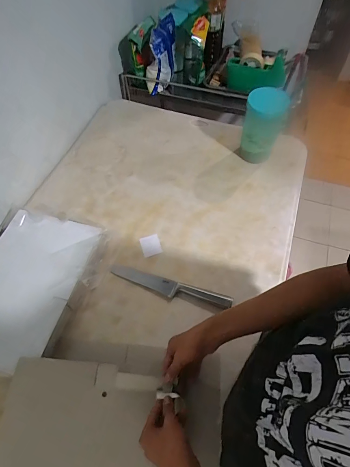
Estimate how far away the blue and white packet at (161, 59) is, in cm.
104.1
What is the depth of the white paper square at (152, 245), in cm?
75.2
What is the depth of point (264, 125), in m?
0.786
